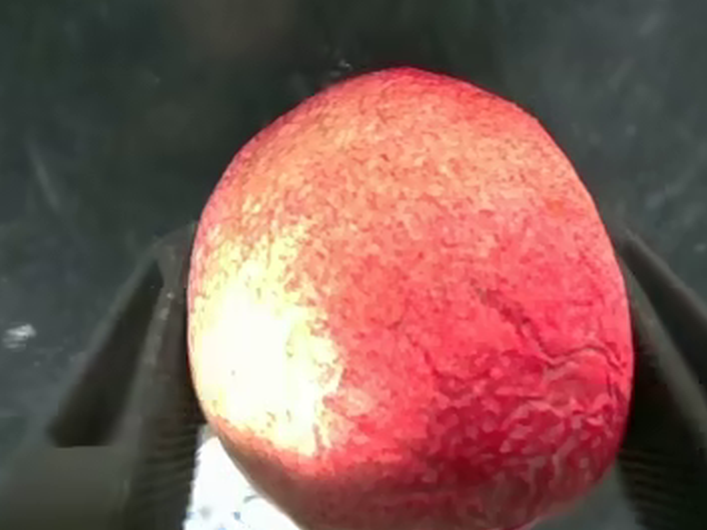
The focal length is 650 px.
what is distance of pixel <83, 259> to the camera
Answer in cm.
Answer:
12.8
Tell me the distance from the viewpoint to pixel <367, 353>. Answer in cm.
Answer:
7.5
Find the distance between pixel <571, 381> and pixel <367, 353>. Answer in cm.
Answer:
2.5
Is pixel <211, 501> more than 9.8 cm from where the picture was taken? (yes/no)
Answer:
Yes
